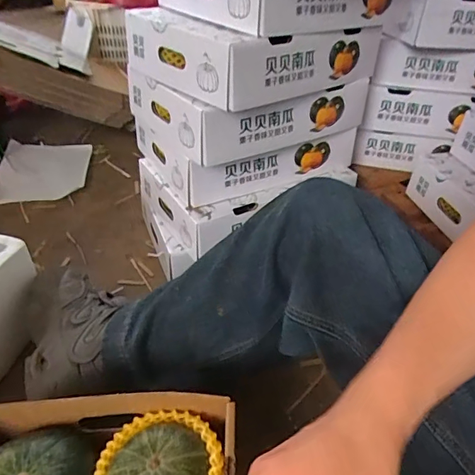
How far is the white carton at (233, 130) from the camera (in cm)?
76.8
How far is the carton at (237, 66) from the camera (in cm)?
71.7
